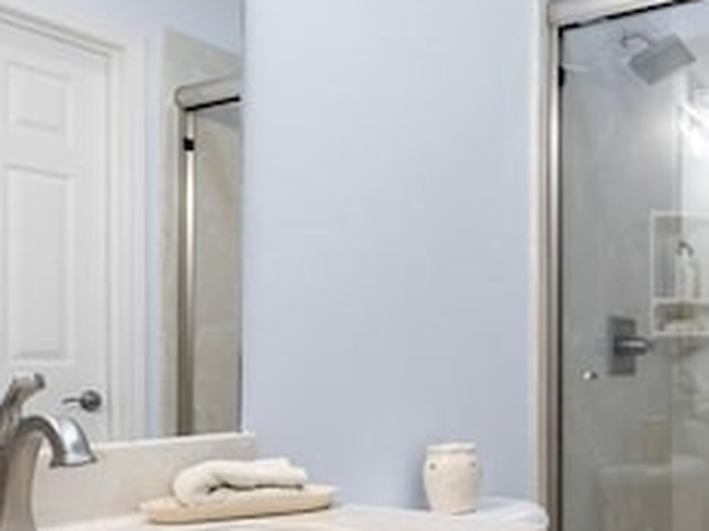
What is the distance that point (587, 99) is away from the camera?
2.17 m

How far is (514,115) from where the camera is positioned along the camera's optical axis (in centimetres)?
200

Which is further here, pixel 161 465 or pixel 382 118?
pixel 382 118

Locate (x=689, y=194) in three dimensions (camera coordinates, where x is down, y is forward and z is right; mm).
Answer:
(-213, 2297, 953)

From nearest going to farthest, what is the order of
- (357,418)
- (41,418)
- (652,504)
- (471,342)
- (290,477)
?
(41,418) < (290,477) < (357,418) < (471,342) < (652,504)

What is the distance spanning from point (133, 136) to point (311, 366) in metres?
0.44

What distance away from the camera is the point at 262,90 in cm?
147

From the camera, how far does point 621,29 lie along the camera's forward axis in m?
2.16

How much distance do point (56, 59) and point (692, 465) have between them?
1.81 metres

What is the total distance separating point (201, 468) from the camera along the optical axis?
1219 millimetres

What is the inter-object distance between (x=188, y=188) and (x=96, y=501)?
458 millimetres

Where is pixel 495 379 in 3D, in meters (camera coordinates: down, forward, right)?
(0.26, 1.88, 0.32)

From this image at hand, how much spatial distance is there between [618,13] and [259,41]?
3.31ft

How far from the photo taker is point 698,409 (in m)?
2.20

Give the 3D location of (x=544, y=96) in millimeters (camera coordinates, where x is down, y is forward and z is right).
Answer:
(-413, 2078, 474)

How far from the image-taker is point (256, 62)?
1466 mm

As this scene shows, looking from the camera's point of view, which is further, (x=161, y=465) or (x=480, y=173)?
(x=480, y=173)

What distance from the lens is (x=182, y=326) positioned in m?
1.35

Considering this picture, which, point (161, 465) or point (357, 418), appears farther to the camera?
point (357, 418)

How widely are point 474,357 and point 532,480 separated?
38 centimetres

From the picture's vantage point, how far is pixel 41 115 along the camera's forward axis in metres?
1.26

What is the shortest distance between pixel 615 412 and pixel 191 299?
49.6 inches

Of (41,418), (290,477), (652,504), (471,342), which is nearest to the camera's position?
(41,418)
